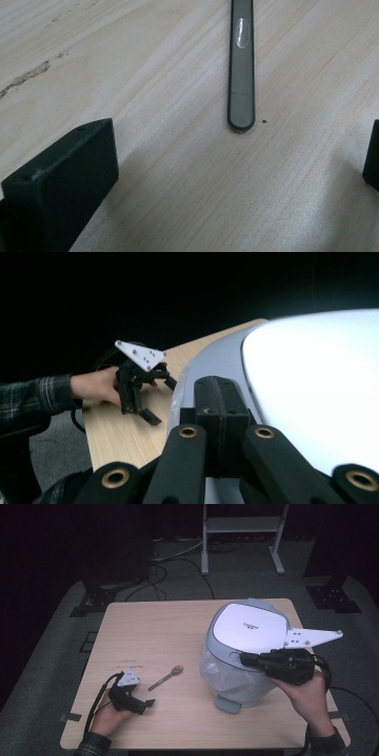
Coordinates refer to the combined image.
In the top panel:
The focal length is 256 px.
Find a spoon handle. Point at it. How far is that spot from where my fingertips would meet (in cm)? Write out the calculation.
Where the fingertips would meet: pixel (240, 125), depth ≈ 11.2 cm
Spoon handle: pixel (241, 58), depth ≈ 11.8 cm
Ahead = object depth - fingertip depth = 11.8 - 11.2 = 0.6 cm
Right of the fingertips ≈ 0.1 cm
Down from the fingertips ≈ -3.1 cm
Distance = √(ahead² + right² + down²) = √(0.6² + 0.1² + (-3.1)²) = 3.2 cm
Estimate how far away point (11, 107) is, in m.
0.111
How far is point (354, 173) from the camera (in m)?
0.100
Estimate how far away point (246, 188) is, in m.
0.097
